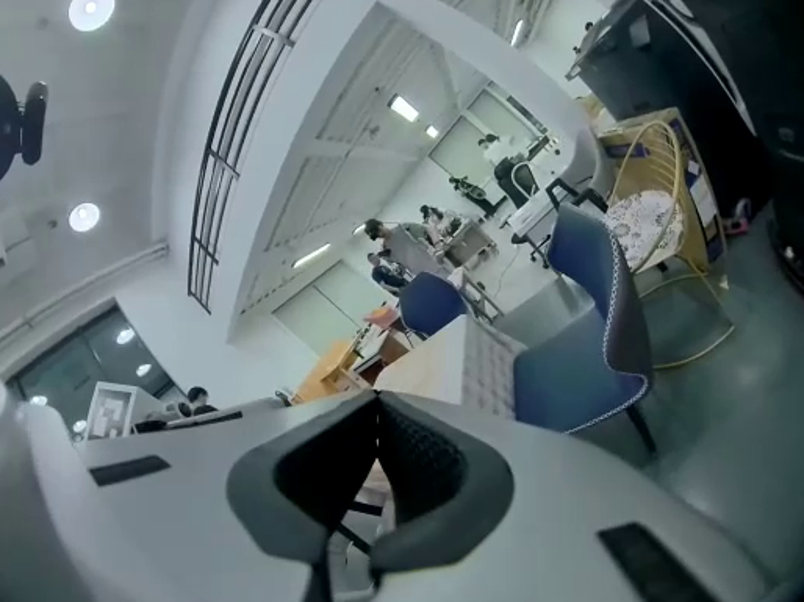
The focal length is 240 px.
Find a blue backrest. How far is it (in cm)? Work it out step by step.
Position in the image: (429, 301)
Opposite edges: (404, 319), (453, 285)
Apparent size = sqrt((453 - 404)^2 + (319 - 285)^2) = 60 px
Actual size ≈ 41.9 cm
Distance from the camera = focal length * actual size / apparent size = 240 * 41.9 / 60 = 167.6 cm
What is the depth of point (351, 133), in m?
2.895
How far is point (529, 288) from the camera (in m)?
2.234
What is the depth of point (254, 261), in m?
2.894
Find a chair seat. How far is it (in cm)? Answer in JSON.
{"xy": [565, 385], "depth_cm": 54.4}
